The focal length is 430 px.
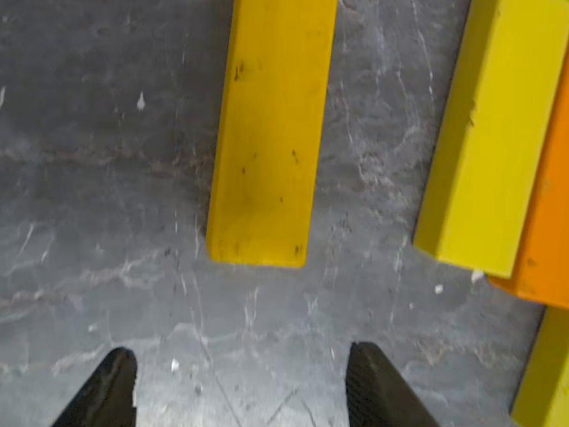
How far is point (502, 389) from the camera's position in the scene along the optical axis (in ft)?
0.612

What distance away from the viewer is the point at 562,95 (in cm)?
15.3

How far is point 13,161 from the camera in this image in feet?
0.393

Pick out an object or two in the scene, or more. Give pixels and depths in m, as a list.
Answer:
- lone yellow block (271, 98): 0.123 m

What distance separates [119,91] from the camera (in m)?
0.124

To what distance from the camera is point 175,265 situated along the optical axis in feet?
0.460

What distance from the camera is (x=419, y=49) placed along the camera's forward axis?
5.87 inches

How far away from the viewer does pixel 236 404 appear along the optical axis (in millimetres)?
155

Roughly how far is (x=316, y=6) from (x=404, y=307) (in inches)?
4.06

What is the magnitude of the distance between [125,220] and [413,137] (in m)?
0.101

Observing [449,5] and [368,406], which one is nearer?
[368,406]

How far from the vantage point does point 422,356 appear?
17.3cm

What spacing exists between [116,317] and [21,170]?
51mm

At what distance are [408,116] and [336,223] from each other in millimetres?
43

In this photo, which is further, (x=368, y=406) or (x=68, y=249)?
(x=68, y=249)

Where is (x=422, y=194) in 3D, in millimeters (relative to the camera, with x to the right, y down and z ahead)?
(48, -8, 161)

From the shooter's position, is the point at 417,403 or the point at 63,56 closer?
the point at 417,403

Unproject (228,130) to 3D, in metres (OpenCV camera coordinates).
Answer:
(-0.017, -0.023, 0.121)
